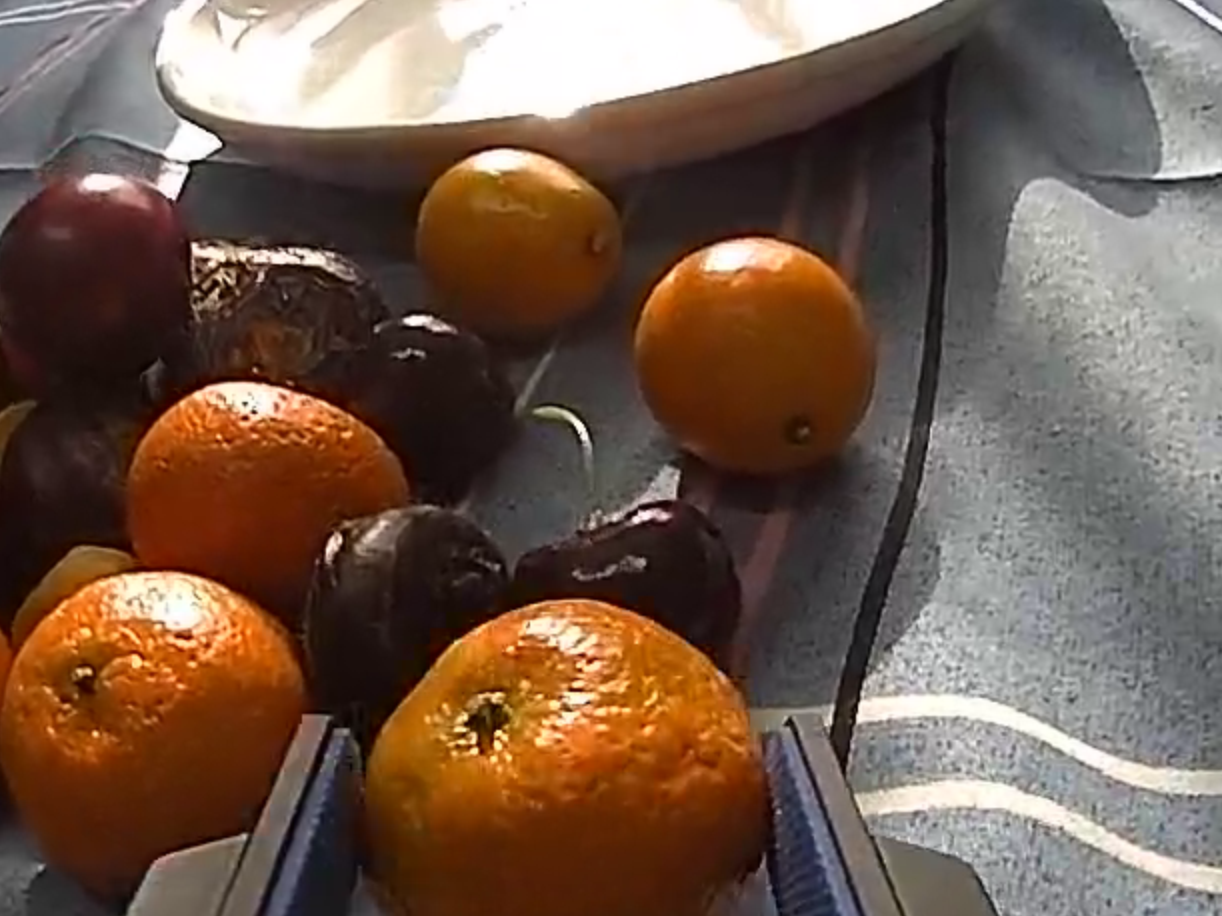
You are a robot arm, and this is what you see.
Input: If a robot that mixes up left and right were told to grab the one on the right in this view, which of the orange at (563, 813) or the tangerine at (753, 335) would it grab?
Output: the orange
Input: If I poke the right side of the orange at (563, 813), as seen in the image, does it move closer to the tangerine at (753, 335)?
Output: no
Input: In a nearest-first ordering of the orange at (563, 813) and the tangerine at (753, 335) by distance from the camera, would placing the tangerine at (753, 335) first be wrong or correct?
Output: wrong
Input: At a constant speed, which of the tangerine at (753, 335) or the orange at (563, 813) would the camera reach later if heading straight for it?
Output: the tangerine
